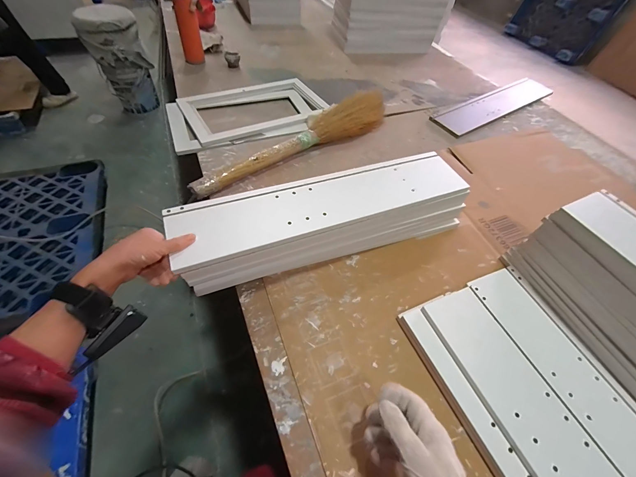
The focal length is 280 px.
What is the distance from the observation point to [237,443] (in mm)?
979

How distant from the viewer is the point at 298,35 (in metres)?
1.311

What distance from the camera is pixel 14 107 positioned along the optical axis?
1670mm

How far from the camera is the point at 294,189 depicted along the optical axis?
1.673 feet

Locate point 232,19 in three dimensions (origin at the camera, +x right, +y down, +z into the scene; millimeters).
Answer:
(-441, -1136, 1457)

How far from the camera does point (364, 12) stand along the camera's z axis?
3.703ft

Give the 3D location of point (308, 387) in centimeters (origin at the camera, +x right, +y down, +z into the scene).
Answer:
(-1.4, 22.7, 42.5)

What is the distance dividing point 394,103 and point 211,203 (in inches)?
31.78

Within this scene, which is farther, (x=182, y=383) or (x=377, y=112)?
(x=182, y=383)

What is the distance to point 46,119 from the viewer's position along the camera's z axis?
70.53 inches

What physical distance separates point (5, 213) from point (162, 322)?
2.915ft

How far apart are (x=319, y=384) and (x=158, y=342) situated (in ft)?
3.452

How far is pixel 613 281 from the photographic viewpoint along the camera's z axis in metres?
0.428

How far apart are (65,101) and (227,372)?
2.223m

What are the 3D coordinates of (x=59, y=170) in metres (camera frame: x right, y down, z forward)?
(-1.351, -0.357, 1.468)

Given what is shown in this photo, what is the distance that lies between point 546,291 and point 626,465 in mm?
253

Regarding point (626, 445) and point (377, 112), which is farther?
point (377, 112)

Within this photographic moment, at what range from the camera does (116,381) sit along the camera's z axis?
3.613ft

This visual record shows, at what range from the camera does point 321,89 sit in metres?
0.994

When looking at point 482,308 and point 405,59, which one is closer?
point 482,308

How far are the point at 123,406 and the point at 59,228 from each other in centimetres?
87.8

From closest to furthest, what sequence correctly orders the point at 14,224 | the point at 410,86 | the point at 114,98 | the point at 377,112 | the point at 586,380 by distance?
the point at 586,380 < the point at 377,112 < the point at 410,86 < the point at 14,224 < the point at 114,98

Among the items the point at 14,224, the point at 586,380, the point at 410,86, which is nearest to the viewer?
the point at 586,380
